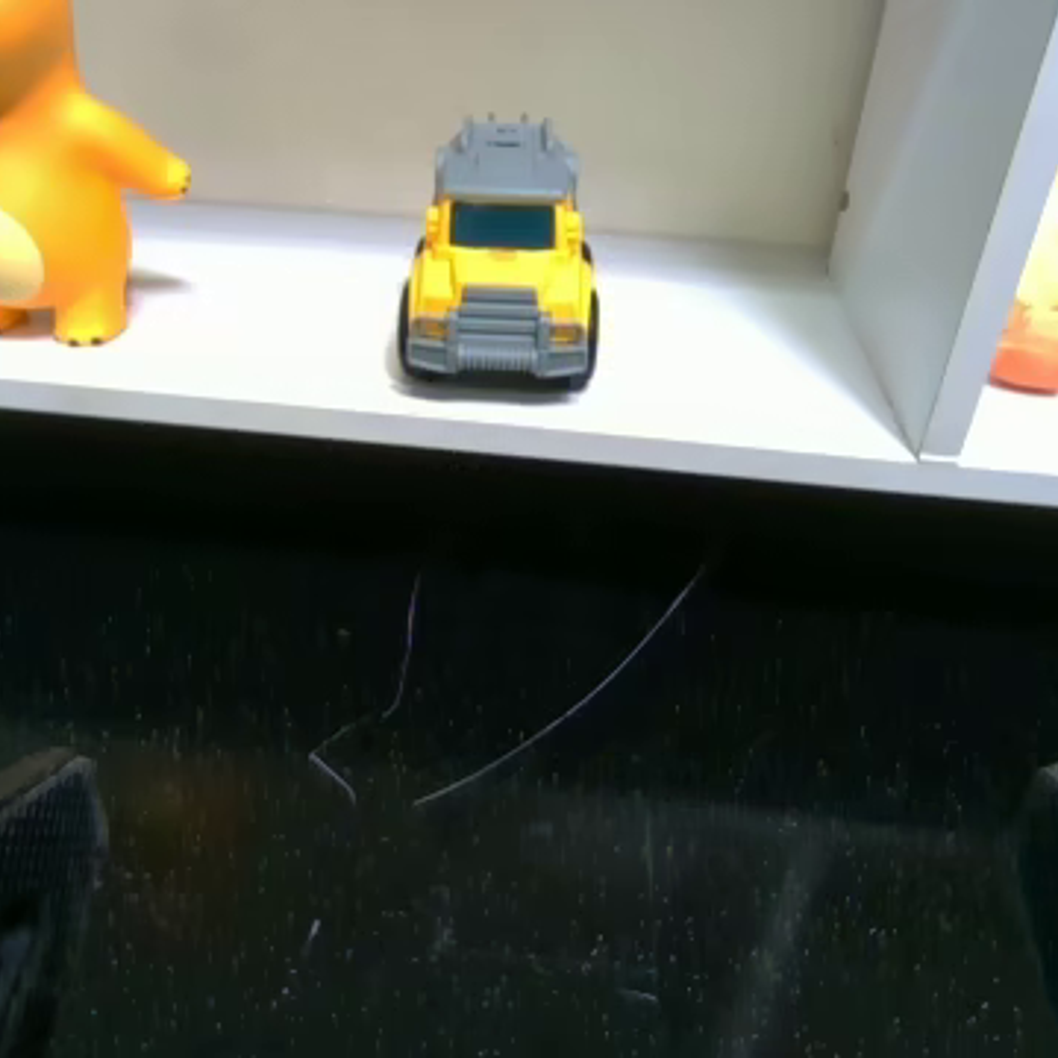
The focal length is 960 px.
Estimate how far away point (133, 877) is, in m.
0.27
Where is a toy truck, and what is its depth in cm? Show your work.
Position in the image: (498, 318)
Opposite edges: (417, 246), (588, 256)
Size in pixels = sqrt((588 - 417)^2 + (256 - 246)^2) = 171 px
True size ≈ 5.3 cm
Depth = focal length * true size / size in pixels = 960 * 5.3 / 171 = 29.8 cm
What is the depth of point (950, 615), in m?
0.37
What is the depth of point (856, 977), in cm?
24.8
